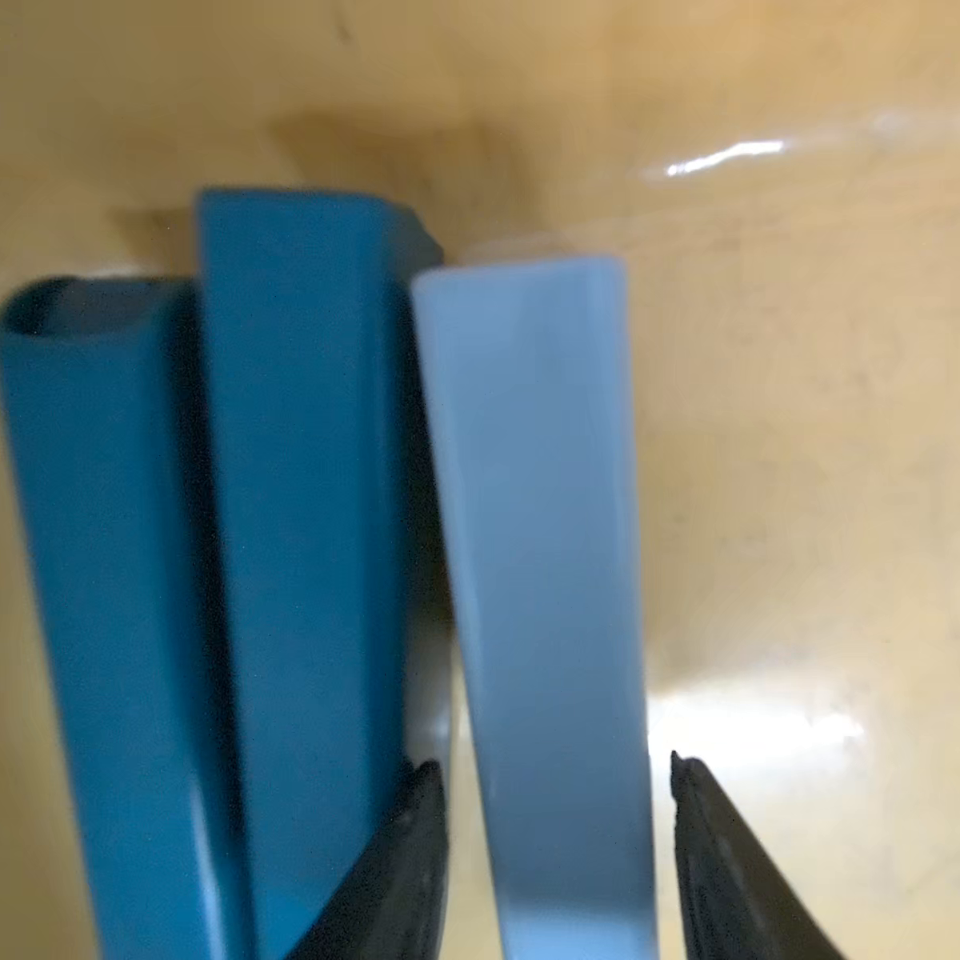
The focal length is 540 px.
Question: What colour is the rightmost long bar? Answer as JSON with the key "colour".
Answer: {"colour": "light blue"}

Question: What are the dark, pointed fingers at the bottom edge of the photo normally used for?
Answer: gripping and picking up objects

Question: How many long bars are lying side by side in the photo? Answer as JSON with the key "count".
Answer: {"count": 3}

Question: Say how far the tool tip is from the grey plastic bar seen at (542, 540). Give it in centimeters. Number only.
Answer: 5.0

